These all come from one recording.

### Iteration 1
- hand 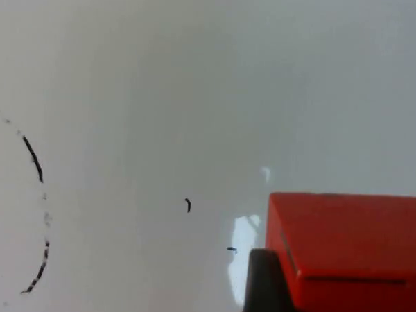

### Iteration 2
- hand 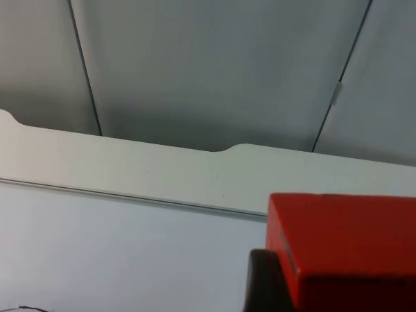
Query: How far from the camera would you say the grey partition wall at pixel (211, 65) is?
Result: approx. 0.649 metres
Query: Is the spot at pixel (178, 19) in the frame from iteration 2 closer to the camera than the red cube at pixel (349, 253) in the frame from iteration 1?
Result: no
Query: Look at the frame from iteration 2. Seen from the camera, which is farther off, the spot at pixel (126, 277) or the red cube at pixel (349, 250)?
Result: the spot at pixel (126, 277)
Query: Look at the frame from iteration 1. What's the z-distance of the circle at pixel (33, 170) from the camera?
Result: approx. 0.263 metres
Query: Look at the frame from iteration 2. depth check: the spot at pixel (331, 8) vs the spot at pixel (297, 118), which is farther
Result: the spot at pixel (297, 118)
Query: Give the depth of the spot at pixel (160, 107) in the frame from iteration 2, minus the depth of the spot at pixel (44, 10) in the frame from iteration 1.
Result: 0.483 metres
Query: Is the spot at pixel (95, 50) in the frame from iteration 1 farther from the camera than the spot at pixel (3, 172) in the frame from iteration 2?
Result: no
